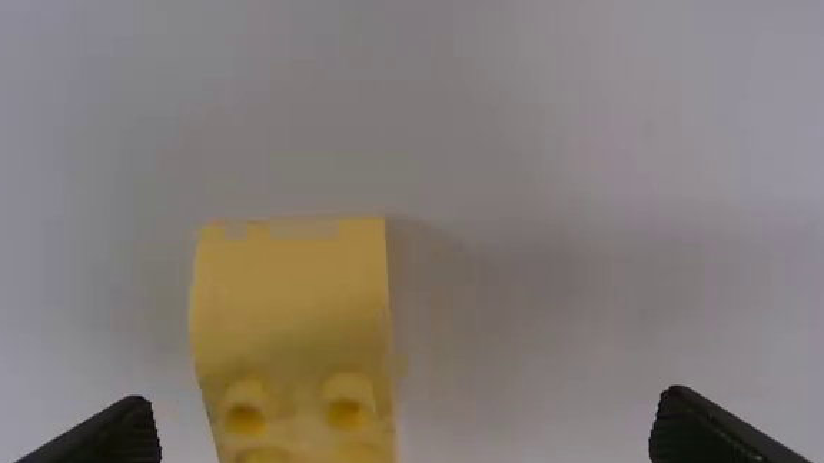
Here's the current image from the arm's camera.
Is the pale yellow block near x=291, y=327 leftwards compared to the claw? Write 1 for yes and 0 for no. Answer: 1
